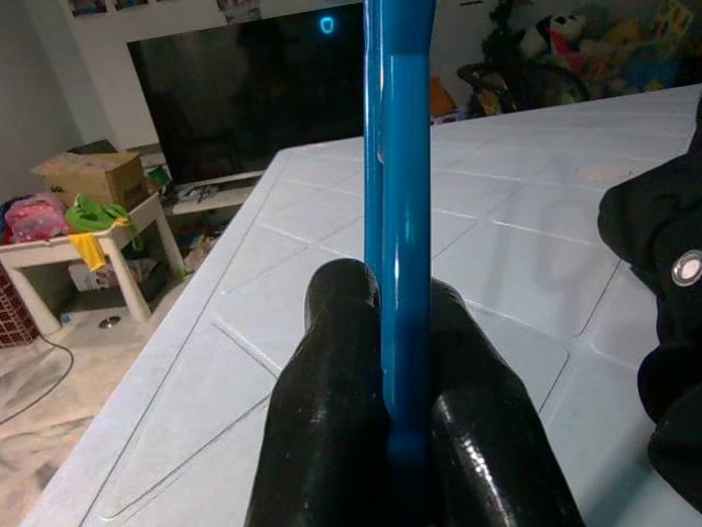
The spot at pixel x=320, y=229 is at a depth of 16 inches.
The spot at pixel x=151, y=350 is at a depth of 11 inches.
Relative to the camera, the spot at pixel x=439, y=289 sits at a depth of 3 inches.
